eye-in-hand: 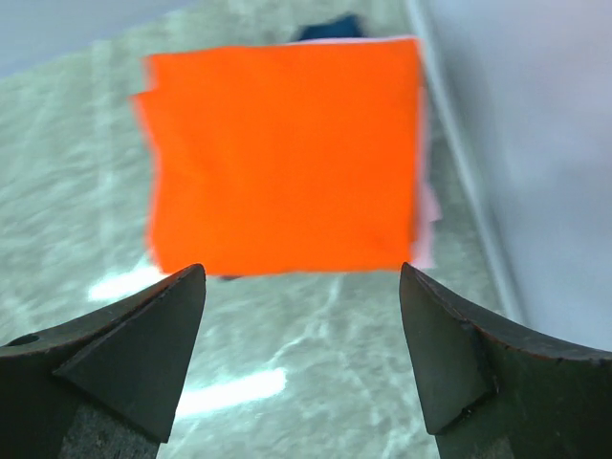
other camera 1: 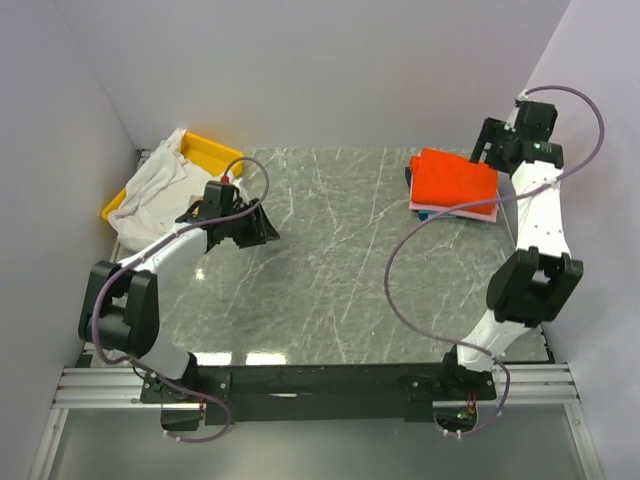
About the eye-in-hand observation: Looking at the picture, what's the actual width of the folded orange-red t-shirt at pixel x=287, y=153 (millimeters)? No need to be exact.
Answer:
It's about 226 mm across.
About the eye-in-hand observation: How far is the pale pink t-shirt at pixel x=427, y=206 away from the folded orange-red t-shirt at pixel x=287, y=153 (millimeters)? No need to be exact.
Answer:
It's about 124 mm.
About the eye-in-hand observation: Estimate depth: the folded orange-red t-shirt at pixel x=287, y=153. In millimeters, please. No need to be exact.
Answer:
308 mm from the camera.
